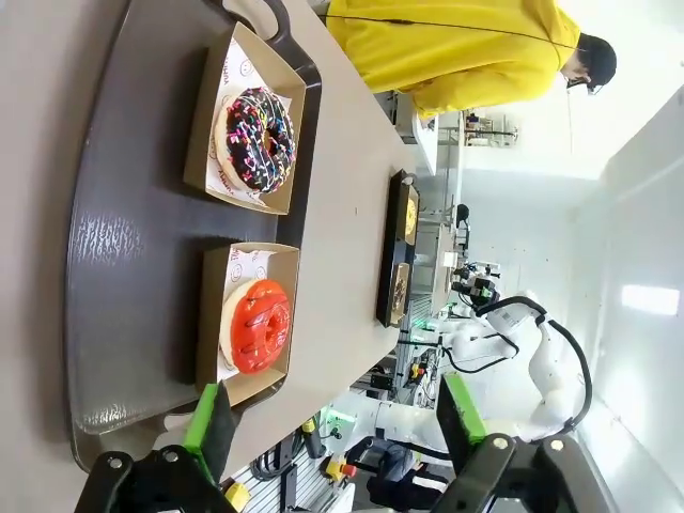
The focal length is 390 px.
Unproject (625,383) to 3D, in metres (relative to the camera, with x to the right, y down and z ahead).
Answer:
(2.563, 1.096, 2.703)

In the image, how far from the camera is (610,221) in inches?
144.16

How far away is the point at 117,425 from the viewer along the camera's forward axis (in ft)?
0.78

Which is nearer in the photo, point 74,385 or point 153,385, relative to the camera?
point 74,385

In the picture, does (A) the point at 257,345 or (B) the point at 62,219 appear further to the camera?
(A) the point at 257,345

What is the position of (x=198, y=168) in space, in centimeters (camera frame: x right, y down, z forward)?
(-11.1, -7.2, 27.9)

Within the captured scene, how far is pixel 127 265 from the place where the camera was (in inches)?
9.69

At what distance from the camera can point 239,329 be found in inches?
12.98

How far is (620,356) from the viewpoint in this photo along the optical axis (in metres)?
2.93

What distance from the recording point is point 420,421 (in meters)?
1.03

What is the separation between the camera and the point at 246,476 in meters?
0.69

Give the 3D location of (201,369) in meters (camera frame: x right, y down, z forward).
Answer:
(-0.122, 0.094, 0.314)

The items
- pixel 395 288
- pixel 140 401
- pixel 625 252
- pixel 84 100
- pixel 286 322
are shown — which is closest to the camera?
pixel 84 100

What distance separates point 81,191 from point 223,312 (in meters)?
0.15

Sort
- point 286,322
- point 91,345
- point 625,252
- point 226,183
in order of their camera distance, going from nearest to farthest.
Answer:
point 91,345
point 226,183
point 286,322
point 625,252

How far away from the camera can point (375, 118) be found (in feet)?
2.48

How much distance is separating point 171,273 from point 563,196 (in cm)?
515.8

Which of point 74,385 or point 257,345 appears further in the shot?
point 257,345

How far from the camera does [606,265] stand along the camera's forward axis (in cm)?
365.4

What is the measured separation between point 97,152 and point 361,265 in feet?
1.95

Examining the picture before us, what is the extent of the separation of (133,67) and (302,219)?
0.26 meters

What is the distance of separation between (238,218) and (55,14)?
25.1 cm

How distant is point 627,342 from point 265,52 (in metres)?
3.85
